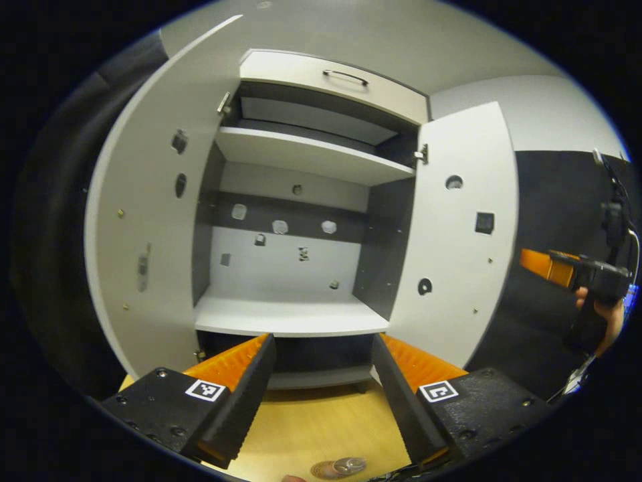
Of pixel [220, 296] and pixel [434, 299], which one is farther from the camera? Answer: pixel [220, 296]
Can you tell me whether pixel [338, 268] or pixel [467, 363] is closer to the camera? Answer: pixel [467, 363]
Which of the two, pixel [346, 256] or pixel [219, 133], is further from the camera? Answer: pixel [346, 256]
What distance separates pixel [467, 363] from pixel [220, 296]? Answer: 58.4 centimeters
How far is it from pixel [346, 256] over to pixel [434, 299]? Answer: 38.5 centimeters
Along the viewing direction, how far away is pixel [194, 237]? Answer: 37.5 centimeters
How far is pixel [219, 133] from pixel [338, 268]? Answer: 56.8 centimeters
